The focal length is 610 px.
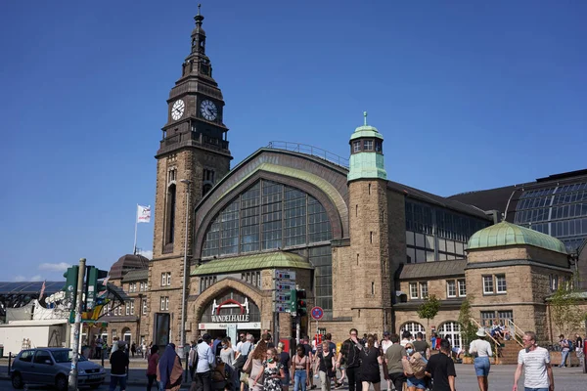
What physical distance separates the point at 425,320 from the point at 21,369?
27.2 m

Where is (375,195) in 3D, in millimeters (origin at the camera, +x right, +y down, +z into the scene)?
(5876, 35, 44125)

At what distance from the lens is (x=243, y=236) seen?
53969 millimetres

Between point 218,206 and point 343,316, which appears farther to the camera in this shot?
point 218,206

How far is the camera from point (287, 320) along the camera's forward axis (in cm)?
4528

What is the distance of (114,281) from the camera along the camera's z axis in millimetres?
76938

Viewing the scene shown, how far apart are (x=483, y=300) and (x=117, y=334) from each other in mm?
44634

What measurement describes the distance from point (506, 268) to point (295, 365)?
2538 cm

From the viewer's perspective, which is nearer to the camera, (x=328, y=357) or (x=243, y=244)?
(x=328, y=357)

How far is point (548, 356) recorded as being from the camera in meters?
11.3

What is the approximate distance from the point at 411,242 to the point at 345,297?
8018 millimetres

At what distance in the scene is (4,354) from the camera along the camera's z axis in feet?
163

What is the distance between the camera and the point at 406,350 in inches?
645

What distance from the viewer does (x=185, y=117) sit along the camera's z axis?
60.1 meters

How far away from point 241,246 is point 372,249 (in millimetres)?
14819

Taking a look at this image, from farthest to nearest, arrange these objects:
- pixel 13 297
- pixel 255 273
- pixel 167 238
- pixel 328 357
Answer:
1. pixel 13 297
2. pixel 167 238
3. pixel 255 273
4. pixel 328 357

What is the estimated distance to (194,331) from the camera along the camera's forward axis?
51.9m

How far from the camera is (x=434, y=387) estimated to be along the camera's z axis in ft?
40.5

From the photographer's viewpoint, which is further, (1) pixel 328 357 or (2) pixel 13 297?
(2) pixel 13 297

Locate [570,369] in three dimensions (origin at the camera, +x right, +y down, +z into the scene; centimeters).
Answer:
(1349, 849, 2983)

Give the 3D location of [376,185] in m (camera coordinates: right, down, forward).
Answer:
(5.98, -0.74, 44.34)

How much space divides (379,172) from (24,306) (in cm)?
4149

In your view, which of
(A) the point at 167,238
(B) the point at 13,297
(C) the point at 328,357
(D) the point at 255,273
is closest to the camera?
(C) the point at 328,357
